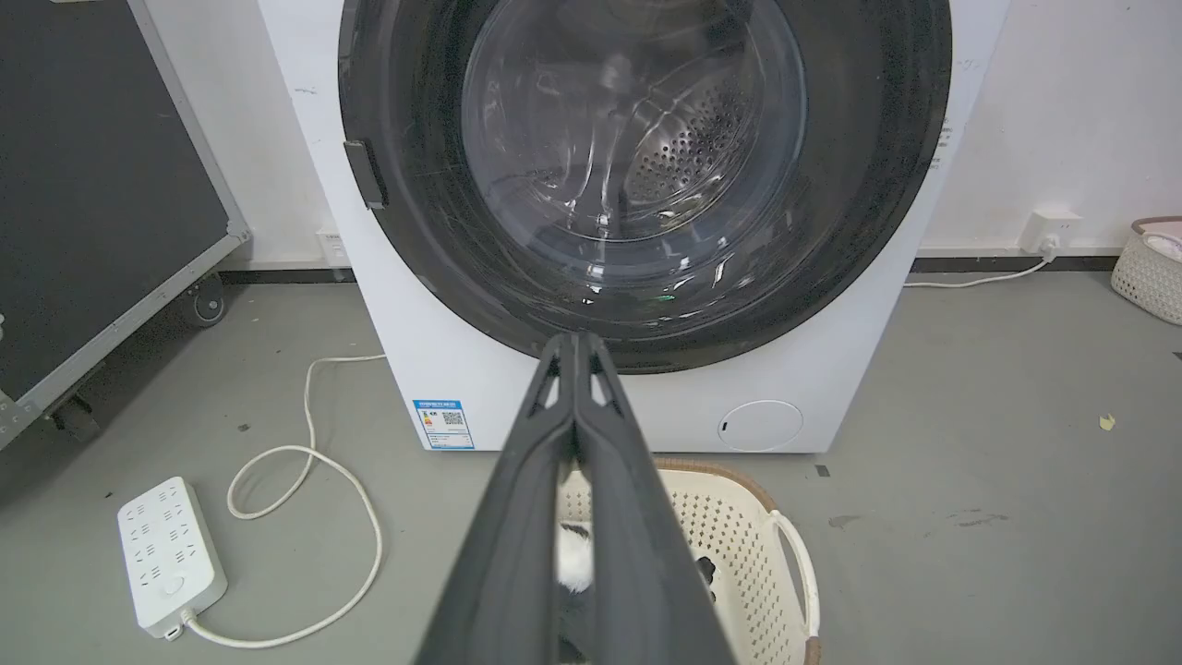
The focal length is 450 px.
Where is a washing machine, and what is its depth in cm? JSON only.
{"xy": [646, 167], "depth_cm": 44.8}
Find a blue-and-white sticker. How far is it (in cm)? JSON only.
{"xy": [440, 412], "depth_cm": 62.4}
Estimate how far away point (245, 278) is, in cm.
116.6
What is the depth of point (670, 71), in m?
0.390
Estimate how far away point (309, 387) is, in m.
0.856
